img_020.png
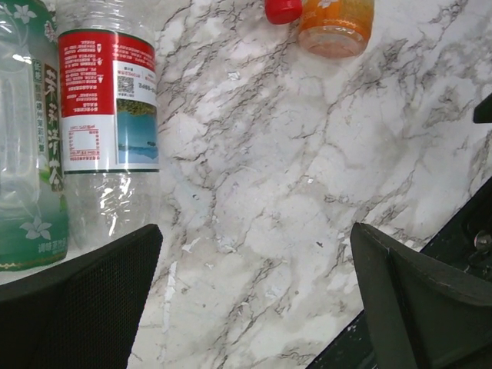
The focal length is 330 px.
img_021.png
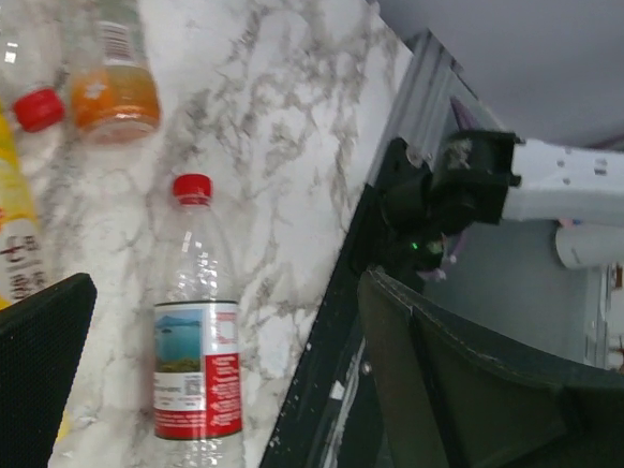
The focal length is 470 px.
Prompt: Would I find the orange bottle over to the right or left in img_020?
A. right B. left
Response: A.

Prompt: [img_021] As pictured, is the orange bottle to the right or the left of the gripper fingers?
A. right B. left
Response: B.

